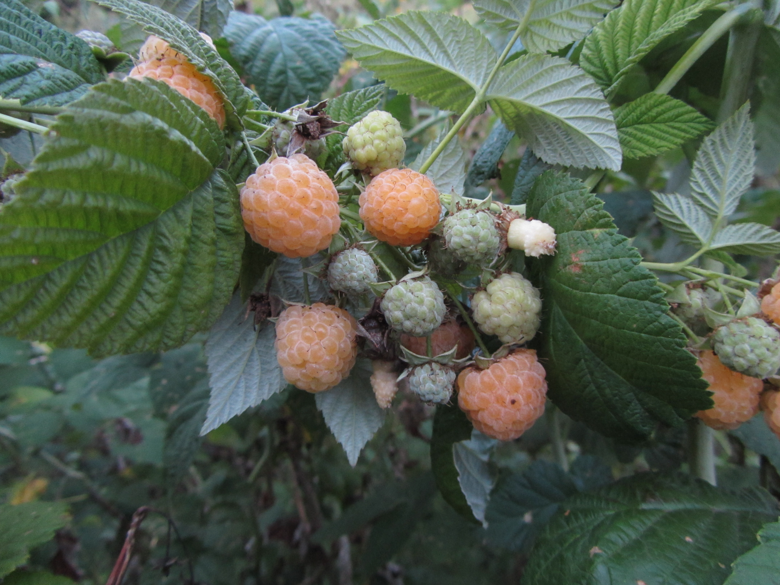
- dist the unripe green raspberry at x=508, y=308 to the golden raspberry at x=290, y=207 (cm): 5
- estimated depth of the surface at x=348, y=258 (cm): 12
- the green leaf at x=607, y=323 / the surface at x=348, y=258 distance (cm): 6
